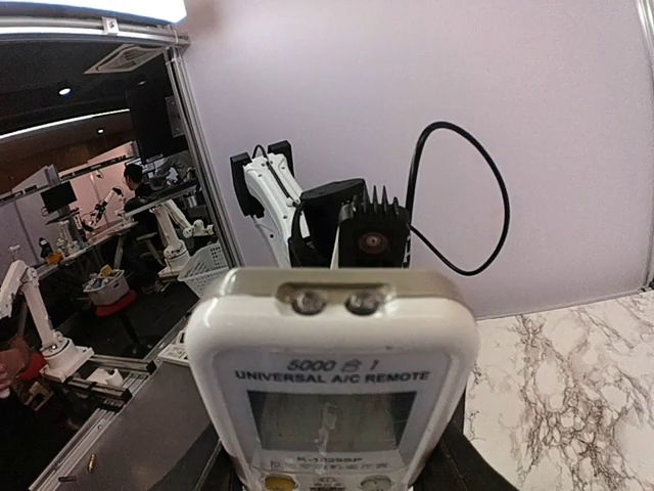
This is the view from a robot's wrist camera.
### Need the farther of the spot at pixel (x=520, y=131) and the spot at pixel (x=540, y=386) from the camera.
the spot at pixel (x=520, y=131)

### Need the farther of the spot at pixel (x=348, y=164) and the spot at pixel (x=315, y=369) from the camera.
the spot at pixel (x=348, y=164)

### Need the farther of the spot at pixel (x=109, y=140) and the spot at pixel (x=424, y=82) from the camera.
the spot at pixel (x=109, y=140)

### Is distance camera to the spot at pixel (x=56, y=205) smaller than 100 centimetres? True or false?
false

